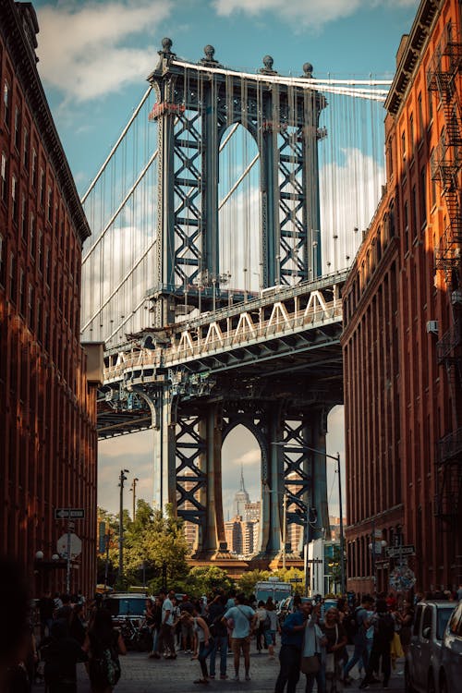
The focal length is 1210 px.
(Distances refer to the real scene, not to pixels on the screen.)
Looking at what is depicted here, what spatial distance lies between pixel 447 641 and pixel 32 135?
4660 cm

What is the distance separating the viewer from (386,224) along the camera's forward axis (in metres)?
63.4

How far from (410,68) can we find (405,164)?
424cm

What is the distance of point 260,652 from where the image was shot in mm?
39812

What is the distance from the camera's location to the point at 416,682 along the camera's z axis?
719 inches

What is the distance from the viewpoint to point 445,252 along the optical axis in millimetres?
43938

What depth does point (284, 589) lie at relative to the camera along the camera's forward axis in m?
67.6

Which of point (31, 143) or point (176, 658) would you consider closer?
point (176, 658)

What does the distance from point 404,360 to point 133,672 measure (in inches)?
1144

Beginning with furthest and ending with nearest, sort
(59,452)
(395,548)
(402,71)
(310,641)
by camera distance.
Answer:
1. (59,452)
2. (402,71)
3. (395,548)
4. (310,641)

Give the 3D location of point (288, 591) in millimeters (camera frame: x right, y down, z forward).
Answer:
(3237, 13751, 67875)

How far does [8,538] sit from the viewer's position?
47406 millimetres

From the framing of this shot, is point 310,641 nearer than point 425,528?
Yes

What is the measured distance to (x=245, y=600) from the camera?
90.5 feet

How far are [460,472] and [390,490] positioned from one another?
19623mm

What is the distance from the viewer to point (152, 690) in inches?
896

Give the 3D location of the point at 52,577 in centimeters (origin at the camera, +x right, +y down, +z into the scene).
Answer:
(-870, 1127, 5894)

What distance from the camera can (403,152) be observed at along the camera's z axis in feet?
182

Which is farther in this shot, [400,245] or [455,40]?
[400,245]

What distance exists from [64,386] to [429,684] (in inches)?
2117

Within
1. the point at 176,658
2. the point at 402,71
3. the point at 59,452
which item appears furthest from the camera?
the point at 59,452

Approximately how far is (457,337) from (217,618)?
55.7 ft

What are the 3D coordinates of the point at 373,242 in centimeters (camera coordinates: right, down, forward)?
(809, -589, 6862)
